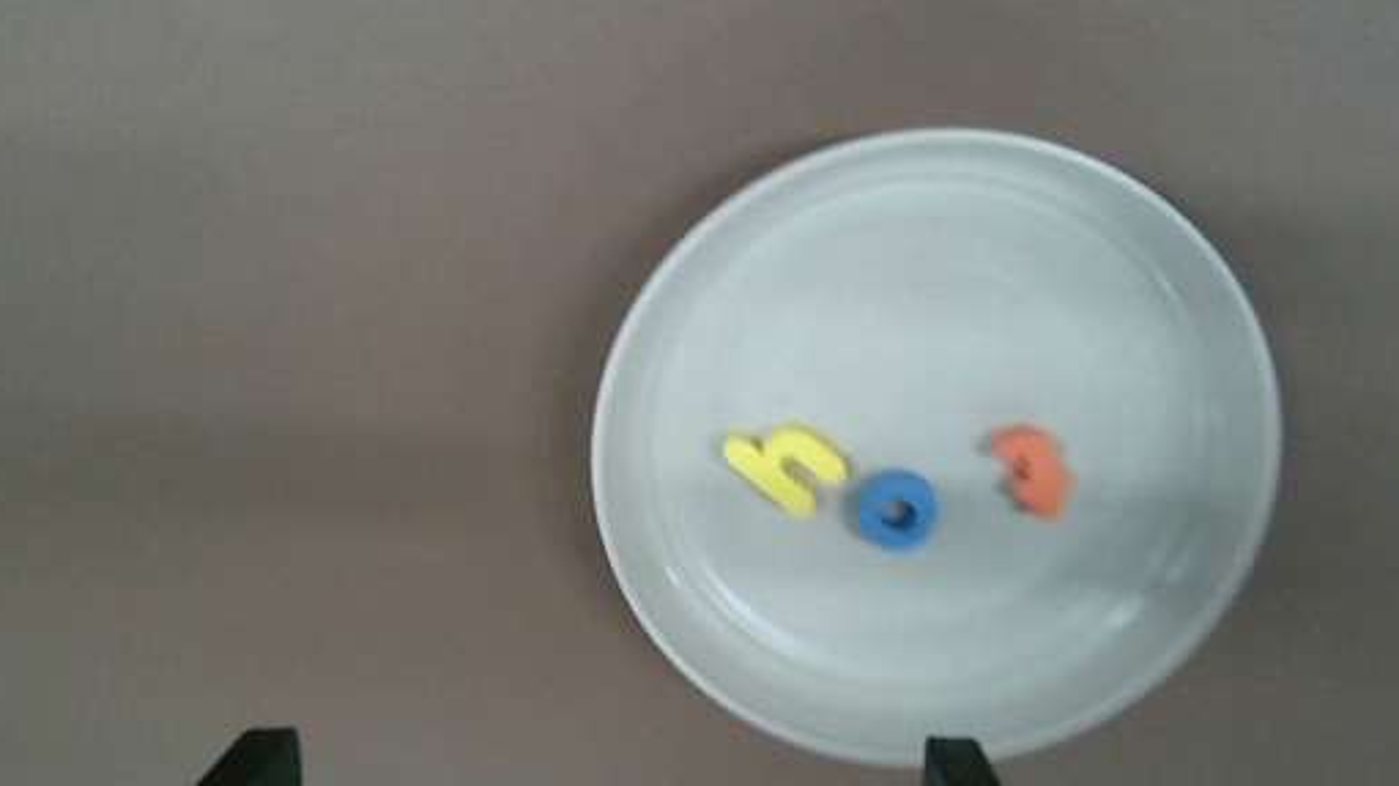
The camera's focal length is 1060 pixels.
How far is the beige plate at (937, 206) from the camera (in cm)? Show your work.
Physical span ≈ 19.8 cm
Edge pixels: (593, 475), (1278, 417)
Span in pixels = sqrt((1278 - 593)^2 + (475 - 417)^2) = 687 px
Depth = focal length * physical span / span in pixels = 1060 * 19.8 / 687 = 30.6 cm
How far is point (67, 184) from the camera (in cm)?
32.7
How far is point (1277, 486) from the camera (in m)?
0.331
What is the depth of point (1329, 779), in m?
0.359
